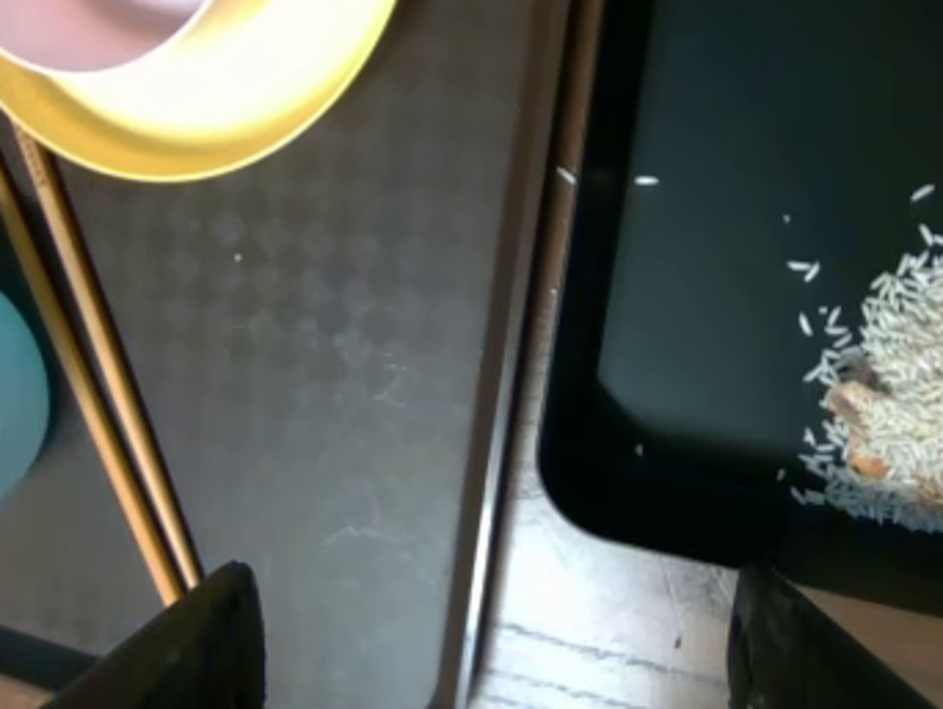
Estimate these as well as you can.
With respect to the gripper tips, the lateral displacement of the yellow plate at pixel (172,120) is eleven centimetres left.
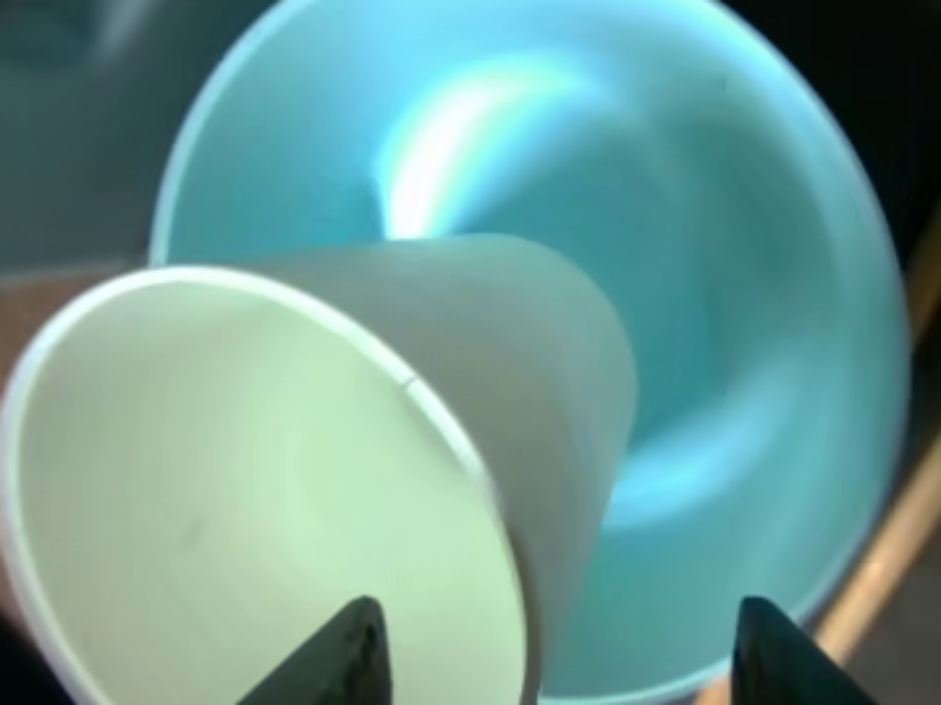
With respect to the gripper tips, the lateral displacement of the white cup is four centimetres left.
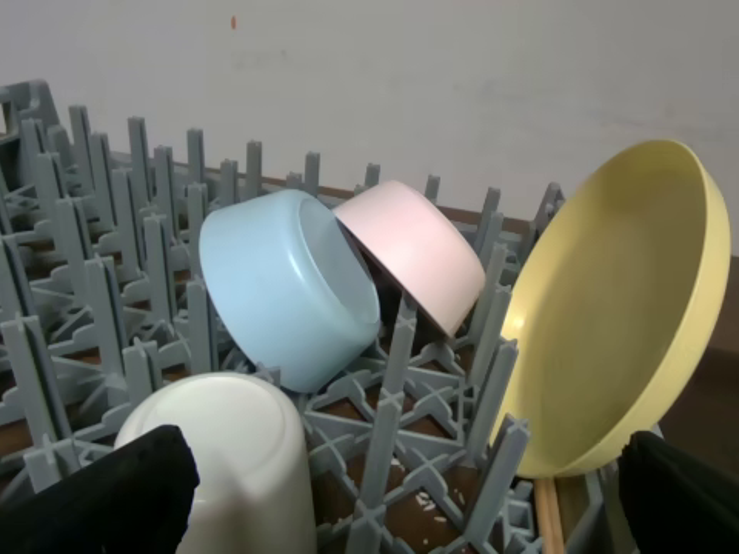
With respect to the gripper tips, the lateral displacement of the light blue bowl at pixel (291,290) is six centimetres left.
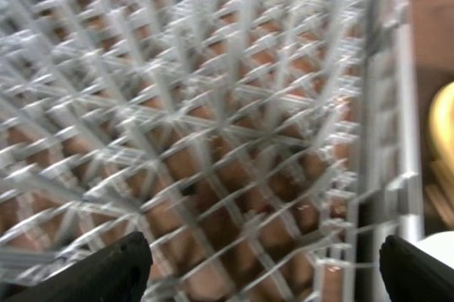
With respect to the gripper tips, the lateral displacement of the grey dish rack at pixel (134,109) is fourteen centimetres left.
